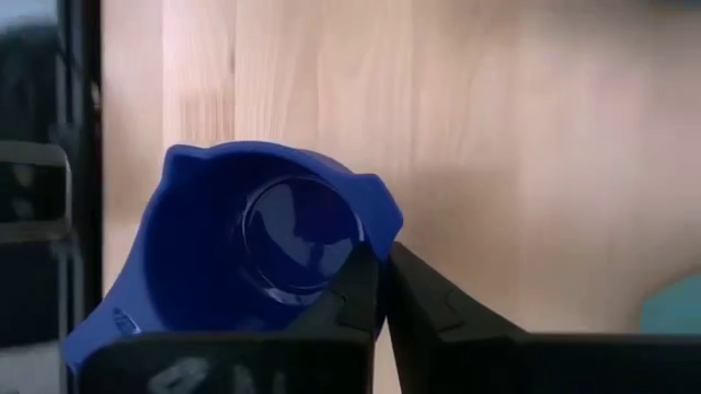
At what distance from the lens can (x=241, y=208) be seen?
0.433ft

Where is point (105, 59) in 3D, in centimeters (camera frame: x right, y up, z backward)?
(-14.5, 8.2, -20.8)

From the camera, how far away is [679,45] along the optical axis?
0.446ft

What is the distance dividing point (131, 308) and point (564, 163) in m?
0.168

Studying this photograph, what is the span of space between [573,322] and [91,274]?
0.248 metres

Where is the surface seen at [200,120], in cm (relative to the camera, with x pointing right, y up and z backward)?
(-8.1, 4.1, -19.0)

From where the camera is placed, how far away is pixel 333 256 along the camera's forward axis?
5.09 inches

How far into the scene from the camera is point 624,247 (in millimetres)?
140

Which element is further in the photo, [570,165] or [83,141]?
[83,141]

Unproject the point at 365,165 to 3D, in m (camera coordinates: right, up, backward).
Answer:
(0.007, 0.015, -0.167)

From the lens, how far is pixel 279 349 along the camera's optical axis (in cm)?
3.3

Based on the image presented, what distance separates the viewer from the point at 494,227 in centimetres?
15.3

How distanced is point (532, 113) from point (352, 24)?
9.2 cm

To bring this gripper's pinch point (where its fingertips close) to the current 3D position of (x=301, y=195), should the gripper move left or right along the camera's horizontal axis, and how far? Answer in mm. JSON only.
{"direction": "left", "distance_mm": 28}

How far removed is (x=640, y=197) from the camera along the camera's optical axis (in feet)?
0.457

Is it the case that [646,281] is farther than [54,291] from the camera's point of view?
No

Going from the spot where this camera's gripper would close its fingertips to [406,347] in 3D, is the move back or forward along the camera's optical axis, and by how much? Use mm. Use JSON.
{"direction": "back", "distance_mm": 32}

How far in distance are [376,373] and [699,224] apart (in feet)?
0.471

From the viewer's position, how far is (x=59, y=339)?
20.1 cm

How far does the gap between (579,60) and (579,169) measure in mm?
45

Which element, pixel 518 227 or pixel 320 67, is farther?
pixel 320 67

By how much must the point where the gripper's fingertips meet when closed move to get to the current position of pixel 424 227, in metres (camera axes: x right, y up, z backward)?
(0.023, 0.005, -0.051)

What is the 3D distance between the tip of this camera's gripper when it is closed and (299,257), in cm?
3.8

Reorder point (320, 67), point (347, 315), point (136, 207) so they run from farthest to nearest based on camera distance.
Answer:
point (136, 207) → point (320, 67) → point (347, 315)

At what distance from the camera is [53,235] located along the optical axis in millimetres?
190

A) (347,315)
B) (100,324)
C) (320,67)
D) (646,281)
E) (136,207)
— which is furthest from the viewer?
(136,207)

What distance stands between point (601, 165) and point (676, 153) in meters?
0.026
